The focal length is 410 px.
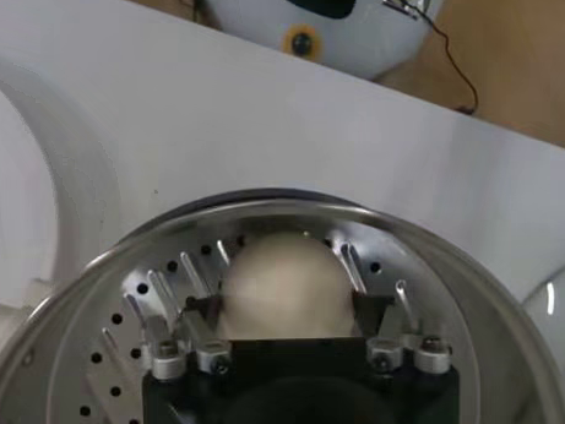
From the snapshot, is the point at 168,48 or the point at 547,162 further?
the point at 547,162

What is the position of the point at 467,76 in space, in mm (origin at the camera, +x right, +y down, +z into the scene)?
(474, -346, 1037)

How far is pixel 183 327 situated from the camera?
0.550 ft

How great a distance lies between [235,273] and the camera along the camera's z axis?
233 millimetres

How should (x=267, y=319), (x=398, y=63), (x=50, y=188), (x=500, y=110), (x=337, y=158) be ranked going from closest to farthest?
(x=267, y=319) → (x=50, y=188) → (x=337, y=158) → (x=398, y=63) → (x=500, y=110)

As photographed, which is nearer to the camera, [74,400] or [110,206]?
[74,400]

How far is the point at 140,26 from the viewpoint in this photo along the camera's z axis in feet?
1.219

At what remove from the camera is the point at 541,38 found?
105.1 cm

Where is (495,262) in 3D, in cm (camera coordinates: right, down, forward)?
(22.8, 5.5, 43.2)

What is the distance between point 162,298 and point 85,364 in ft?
0.208

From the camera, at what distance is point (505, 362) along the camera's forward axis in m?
0.250

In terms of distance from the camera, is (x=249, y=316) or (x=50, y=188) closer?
(x=249, y=316)

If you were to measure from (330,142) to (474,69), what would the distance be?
0.834m

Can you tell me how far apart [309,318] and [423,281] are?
91 mm

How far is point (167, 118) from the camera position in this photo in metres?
0.382

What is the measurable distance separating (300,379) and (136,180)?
1.003 ft

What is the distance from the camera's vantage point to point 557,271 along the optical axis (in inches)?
17.38

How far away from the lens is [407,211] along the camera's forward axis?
0.416 metres

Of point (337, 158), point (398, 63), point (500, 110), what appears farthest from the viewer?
point (500, 110)

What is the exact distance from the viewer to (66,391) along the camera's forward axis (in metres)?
0.243

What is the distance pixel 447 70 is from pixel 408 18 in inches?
8.10

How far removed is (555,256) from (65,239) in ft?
1.671

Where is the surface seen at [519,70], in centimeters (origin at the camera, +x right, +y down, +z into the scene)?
(61.4, -36.7, 105.0)
